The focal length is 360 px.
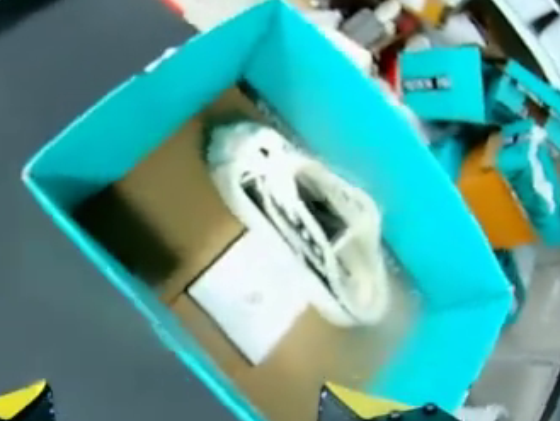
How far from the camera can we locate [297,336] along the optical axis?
395 millimetres

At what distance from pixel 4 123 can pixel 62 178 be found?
0.630 ft

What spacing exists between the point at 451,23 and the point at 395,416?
1.863 metres

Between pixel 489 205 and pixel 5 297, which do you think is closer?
pixel 5 297

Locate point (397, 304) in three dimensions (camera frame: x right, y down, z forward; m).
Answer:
(0.161, 0.116, 0.453)

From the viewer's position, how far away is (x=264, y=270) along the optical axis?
0.401 meters

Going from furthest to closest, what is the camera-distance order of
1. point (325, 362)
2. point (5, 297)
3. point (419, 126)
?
point (419, 126), point (325, 362), point (5, 297)

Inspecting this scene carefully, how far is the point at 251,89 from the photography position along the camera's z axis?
431 millimetres

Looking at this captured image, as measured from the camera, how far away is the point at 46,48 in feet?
1.228

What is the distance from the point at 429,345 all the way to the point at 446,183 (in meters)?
0.196

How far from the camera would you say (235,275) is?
0.387m

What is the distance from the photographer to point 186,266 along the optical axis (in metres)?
0.369

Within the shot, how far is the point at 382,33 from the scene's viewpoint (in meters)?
1.461

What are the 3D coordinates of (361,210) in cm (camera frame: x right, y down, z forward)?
(8.2, -0.2, 35.4)

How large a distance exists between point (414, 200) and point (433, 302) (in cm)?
15.1

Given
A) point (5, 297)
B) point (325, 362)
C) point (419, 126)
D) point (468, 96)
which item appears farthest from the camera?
point (419, 126)

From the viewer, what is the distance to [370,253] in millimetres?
372

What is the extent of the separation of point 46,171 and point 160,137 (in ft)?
0.550

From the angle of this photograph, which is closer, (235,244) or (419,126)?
(235,244)

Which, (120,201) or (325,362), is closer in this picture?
(120,201)

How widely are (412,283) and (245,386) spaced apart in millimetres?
247

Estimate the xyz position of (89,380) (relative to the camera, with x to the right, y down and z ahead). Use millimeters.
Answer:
(-188, 172, 298)

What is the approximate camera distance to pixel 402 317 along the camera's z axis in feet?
1.481
